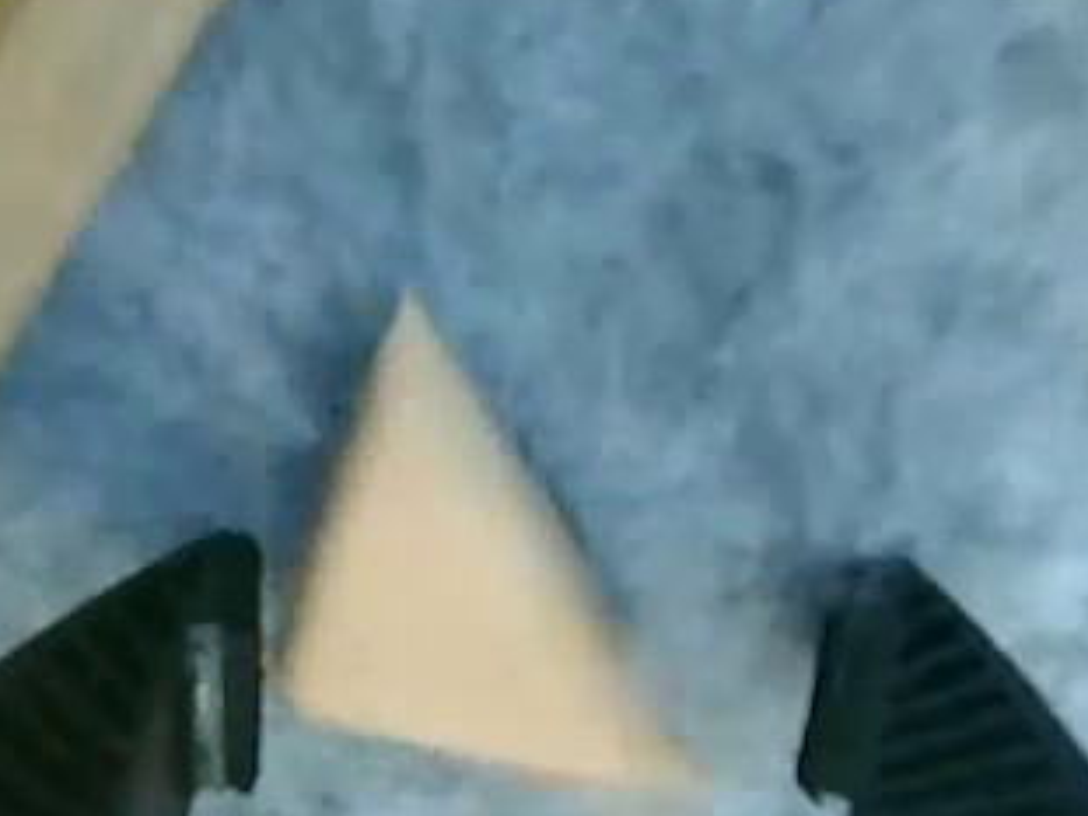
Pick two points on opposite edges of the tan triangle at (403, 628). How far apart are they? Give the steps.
Actual size ≈ 2.3 cm
Edges: (289, 694), (565, 536)
Size in the image = √((565 − 289)² + (694 − 536)²) = 318 px
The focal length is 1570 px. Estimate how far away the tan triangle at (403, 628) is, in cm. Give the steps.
Distance = focal length × actual size ÷ size in the image = 1570 × 2.3 ÷ 318 = 11.4 cm
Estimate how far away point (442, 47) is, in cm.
10.2
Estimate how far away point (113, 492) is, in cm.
12.0
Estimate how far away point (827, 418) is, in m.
0.113
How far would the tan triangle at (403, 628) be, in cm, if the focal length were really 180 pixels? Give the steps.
Distance = focal length × actual size ÷ size in the image = 180 × 2.3 ÷ 318 = 1.3 cm
